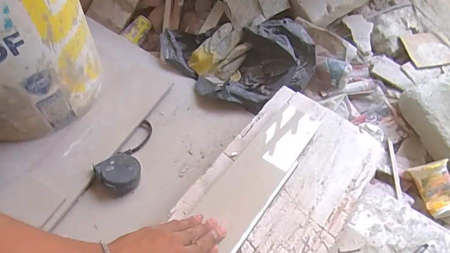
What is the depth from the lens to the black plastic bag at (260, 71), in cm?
68.8
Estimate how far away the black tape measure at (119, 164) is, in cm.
58.7
